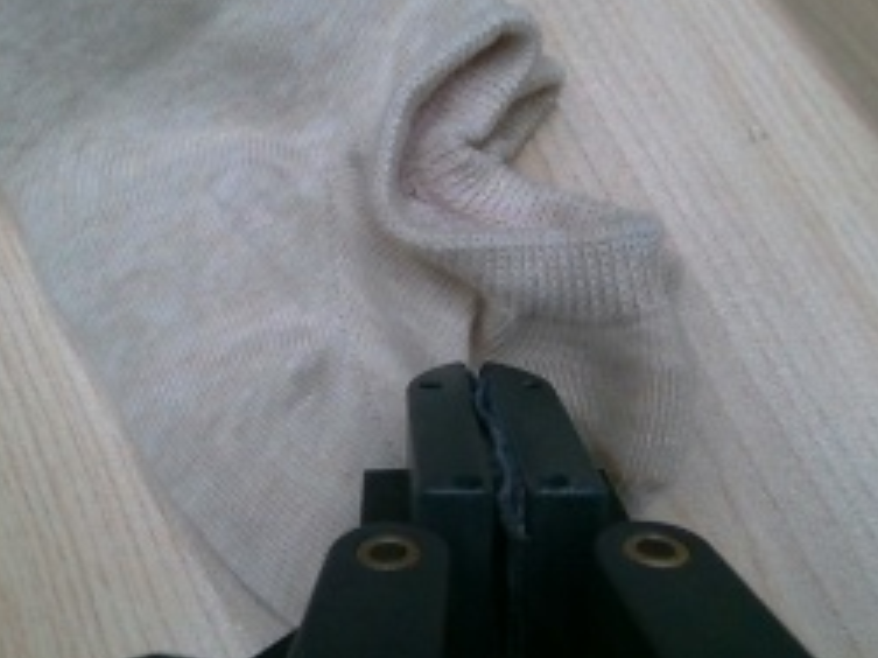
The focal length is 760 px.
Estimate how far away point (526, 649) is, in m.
0.066
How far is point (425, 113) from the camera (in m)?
0.119
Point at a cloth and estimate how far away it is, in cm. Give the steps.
Pixel: (246, 120)
Opposite edges: (72, 334), (548, 61)
Apparent size = sqrt((548 - 72)**2 + (334 - 61)**2) = 549 px
Actual size ~ 8.9 cm
Depth = focal length * actual size / apparent size = 760 * 8.9 / 549 = 12.3 cm
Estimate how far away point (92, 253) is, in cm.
12.5
